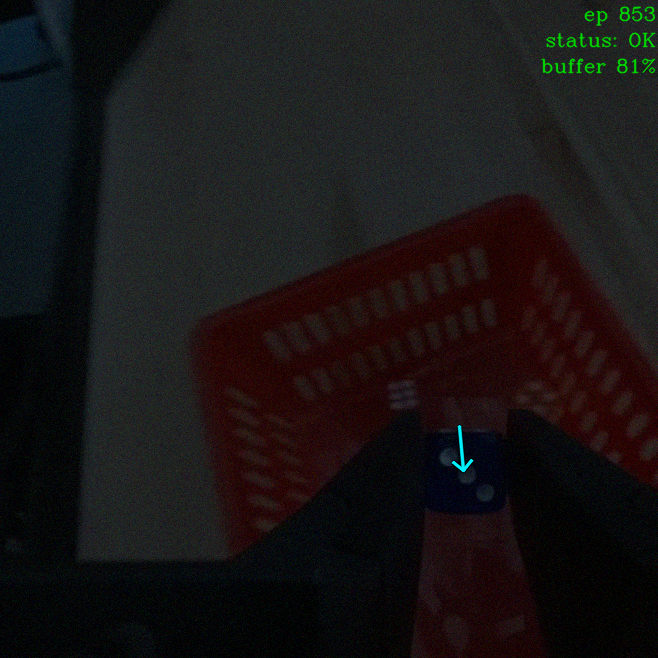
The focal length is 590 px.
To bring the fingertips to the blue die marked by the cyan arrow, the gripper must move 0.003m to the left, 0.003m down and 0.010m back.
